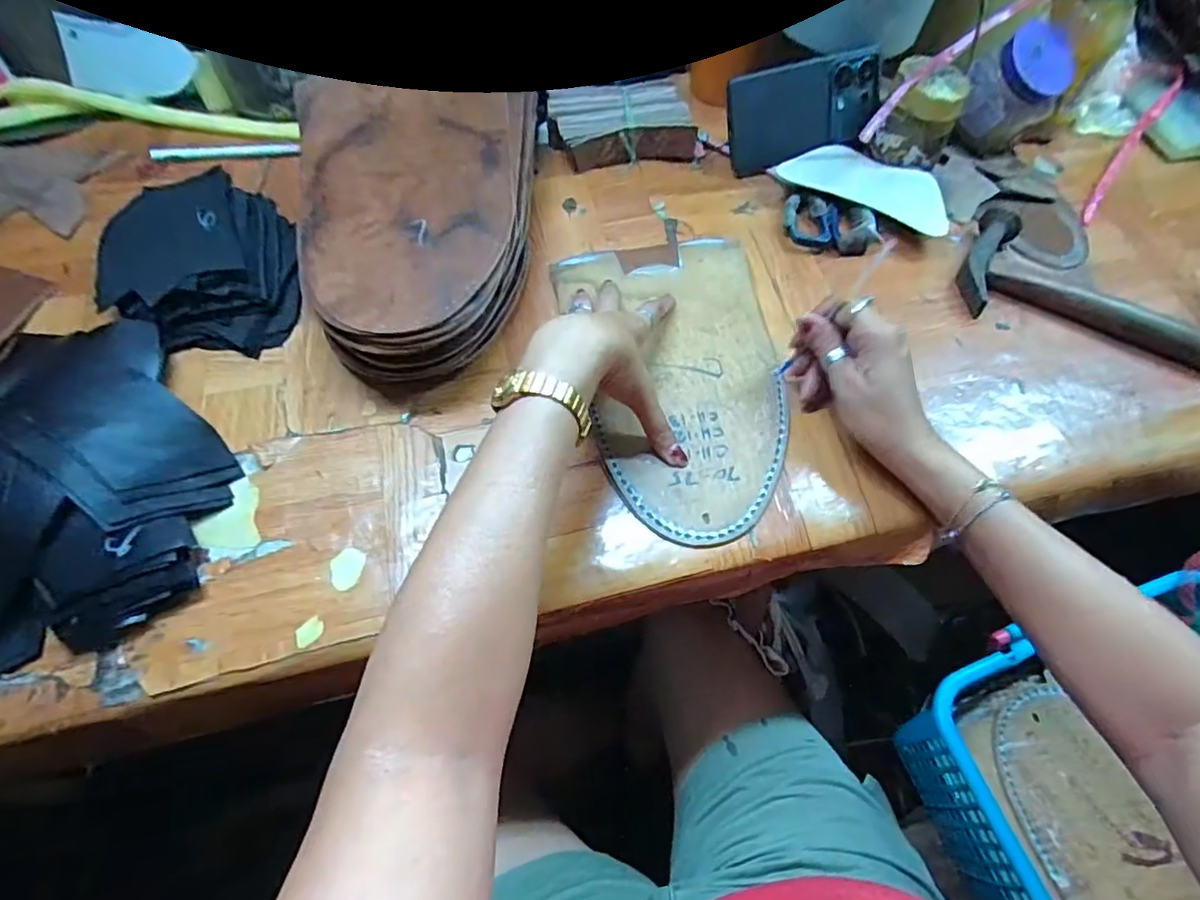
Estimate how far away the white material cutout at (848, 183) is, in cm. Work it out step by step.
Opposite edges: (771, 168), (947, 234)
Actual size across the view ≈ 17.8 cm
Size in pixels = sqrt((947 - 771)^2 + (234 - 168)^2) = 188 px
Focal length ≈ 590 px
Depth = focal length * actual size / size in pixels = 590 * 17.8 / 188 = 55.9 cm
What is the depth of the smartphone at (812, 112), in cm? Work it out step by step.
Opposite edges: (728, 130), (879, 90)
Actual size across the view ≈ 15.2 cm
Size in pixels = sqrt((879 - 728)^2 + (130 - 90)^2) = 156 px
Depth = focal length * actual size / size in pixels = 590 * 15.2 / 156 = 57.5 cm
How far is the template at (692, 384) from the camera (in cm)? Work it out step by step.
Opposite edges: (644, 248), (727, 544)
Actual size across the view ≈ 24.3 cm
Size in pixels = sqrt((727 - 644)^2 + (544 - 248)^2) = 307 px
Depth = focal length * actual size / size in pixels = 590 * 24.3 / 307 = 46.7 cm
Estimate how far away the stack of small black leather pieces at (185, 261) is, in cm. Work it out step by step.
Opposite edges: (96, 261), (297, 261)
Actual size across the view ≈ 16.0 cm
Size in pixels = 297 - 96 = 201 px
Depth = focal length * actual size / size in pixels = 590 * 16.0 / 201 = 47.0 cm
